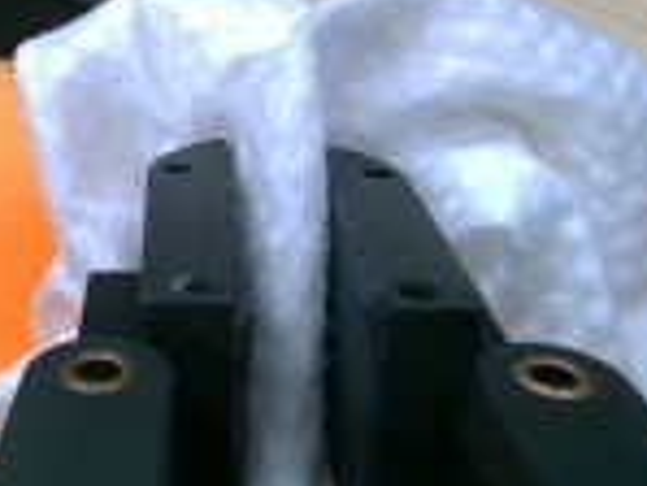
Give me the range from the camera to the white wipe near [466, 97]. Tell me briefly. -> About 11.1 cm from the camera.
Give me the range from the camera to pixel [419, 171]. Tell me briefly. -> About 11.0 cm from the camera.
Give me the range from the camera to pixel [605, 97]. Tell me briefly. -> About 11.5 cm from the camera.
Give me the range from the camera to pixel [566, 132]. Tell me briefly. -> About 11.4 cm from the camera.
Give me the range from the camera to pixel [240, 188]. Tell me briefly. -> About 9.5 cm from the camera.
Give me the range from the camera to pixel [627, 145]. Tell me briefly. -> About 11.6 cm from the camera.
